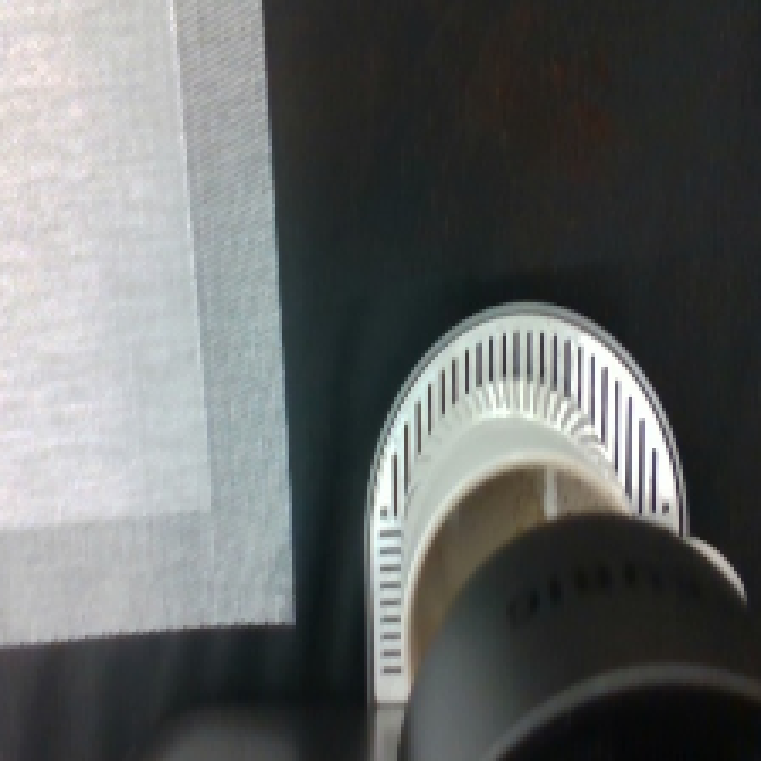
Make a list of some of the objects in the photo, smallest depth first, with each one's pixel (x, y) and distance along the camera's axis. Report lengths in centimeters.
- white cup: [426, 538], 30.4 cm
- white cloth: [144, 480], 42.6 cm

